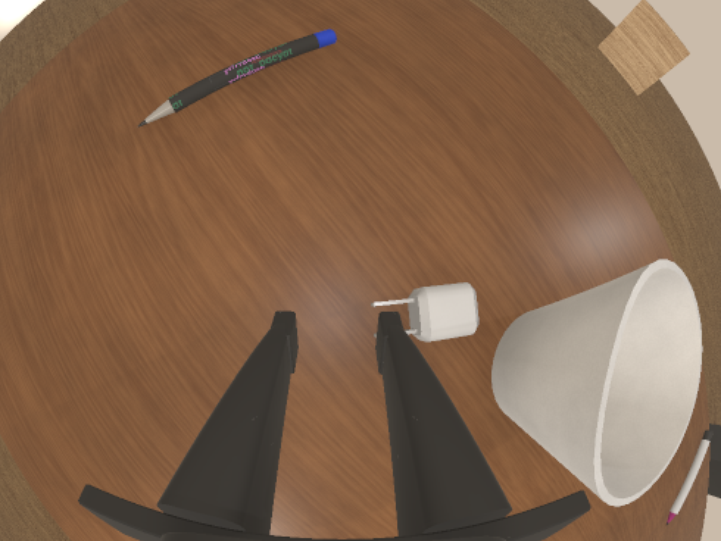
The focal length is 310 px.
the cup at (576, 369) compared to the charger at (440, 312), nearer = cup
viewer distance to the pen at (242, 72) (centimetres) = 13.7
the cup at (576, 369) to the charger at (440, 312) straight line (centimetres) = 5.7
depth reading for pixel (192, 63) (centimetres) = 14.1
